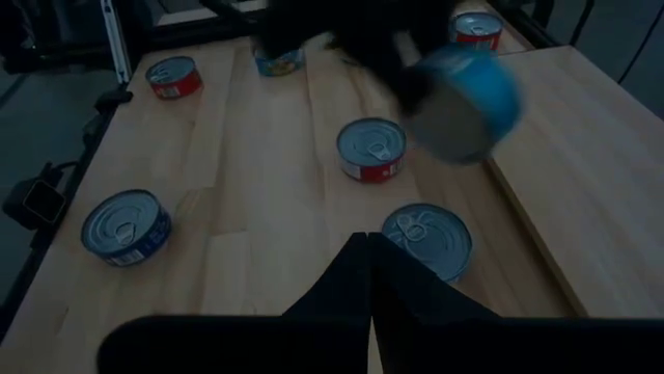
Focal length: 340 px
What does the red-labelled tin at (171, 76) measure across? 7.7 cm
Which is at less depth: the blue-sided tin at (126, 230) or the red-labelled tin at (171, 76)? the blue-sided tin
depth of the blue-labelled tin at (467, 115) 21.1 cm
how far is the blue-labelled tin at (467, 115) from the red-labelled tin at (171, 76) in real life 52.2 cm
